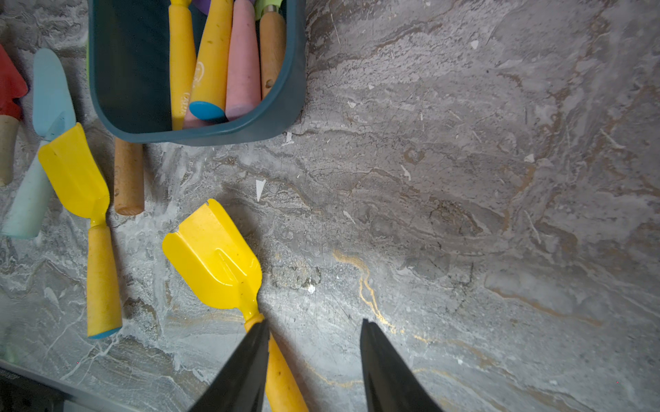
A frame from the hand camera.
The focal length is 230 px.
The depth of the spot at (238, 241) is 7.9 inches.
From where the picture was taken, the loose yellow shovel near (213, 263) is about 8.4 inches away.
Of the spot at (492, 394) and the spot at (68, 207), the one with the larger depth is the spot at (68, 207).
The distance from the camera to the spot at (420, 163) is 7.0 inches.
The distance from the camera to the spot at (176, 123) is 7.3 inches.
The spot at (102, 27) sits 7.0 inches from the camera.
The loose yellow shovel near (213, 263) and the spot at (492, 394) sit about 9.3 inches from each other.
